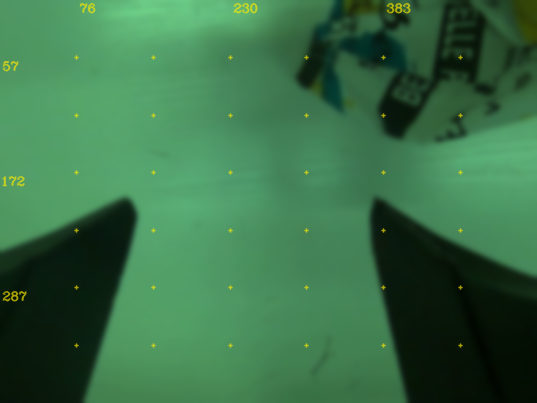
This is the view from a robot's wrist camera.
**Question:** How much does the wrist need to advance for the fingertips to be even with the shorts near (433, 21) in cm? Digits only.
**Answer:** 10.3

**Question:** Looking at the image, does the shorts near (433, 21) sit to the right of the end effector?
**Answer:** yes

